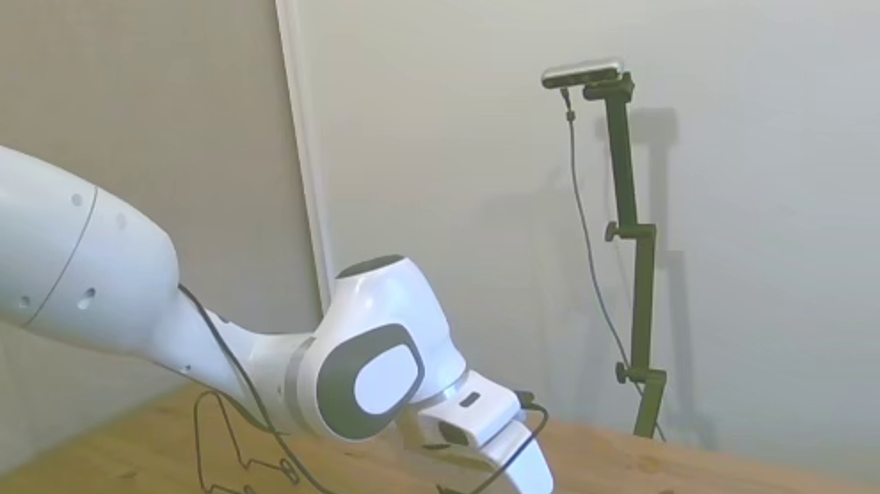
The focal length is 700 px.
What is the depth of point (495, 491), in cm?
64.4
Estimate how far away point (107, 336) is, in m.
0.467
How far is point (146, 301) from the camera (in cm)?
46.8
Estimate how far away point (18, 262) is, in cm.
41.9
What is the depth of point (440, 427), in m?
0.628
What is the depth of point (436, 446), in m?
0.665
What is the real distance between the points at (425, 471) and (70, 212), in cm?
45.9
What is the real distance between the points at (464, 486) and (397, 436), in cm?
9.5
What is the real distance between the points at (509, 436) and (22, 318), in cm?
40.1
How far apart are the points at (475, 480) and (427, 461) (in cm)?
7.0
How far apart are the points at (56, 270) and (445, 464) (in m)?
0.424
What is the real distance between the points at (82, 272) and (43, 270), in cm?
2.2
